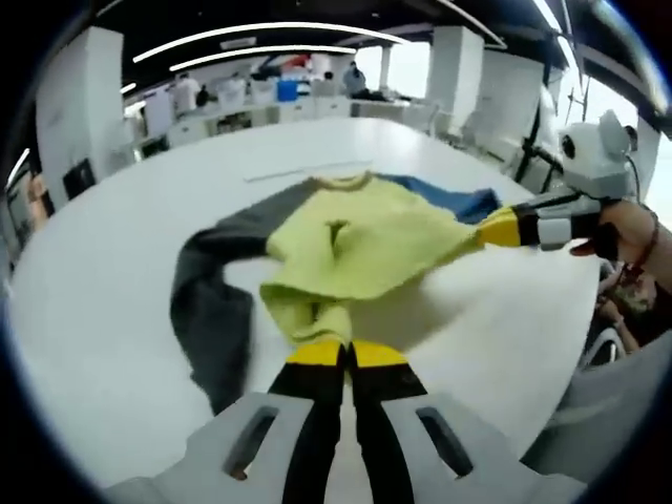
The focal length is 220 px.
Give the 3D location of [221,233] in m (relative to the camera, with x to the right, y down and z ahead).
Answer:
(-0.146, -0.017, 0.236)

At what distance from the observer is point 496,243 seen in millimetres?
164

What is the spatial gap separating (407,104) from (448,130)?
3.771ft

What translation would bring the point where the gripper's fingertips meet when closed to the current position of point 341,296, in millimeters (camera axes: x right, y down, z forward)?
(1, -18, 24)

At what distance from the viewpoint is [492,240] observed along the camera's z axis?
166mm

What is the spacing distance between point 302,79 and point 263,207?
6084mm

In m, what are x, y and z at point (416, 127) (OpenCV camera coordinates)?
(0.846, -1.410, 2.255)

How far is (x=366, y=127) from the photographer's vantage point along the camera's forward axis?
837mm

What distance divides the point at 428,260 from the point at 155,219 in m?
0.45

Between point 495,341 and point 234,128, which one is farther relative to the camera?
point 234,128

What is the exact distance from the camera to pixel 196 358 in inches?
5.14

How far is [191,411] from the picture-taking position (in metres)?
0.11

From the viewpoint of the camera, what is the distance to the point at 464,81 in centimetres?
276.5

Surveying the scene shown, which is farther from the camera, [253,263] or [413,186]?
[413,186]

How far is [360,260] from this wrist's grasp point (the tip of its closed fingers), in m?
0.06

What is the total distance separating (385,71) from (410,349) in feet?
20.61

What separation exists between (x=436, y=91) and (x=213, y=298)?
192.25 inches

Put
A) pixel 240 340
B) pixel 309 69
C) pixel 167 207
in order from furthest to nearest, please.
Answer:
1. pixel 309 69
2. pixel 167 207
3. pixel 240 340

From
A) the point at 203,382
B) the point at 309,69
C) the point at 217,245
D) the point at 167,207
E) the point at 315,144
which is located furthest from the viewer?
the point at 309,69

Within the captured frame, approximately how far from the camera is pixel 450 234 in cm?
18.1

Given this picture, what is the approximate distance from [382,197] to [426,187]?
11.0 cm

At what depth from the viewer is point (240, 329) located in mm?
169

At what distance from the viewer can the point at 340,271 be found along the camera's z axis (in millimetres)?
164

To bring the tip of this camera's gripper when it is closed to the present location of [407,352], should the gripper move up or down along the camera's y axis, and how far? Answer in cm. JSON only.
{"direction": "down", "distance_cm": 3.9}

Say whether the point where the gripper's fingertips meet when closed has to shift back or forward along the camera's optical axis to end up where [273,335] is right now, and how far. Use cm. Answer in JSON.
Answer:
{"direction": "forward", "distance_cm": 5.5}

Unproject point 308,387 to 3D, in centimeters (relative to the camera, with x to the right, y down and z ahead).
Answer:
(-1.3, 5.1, 6.9)

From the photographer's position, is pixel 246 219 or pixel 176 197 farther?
pixel 176 197
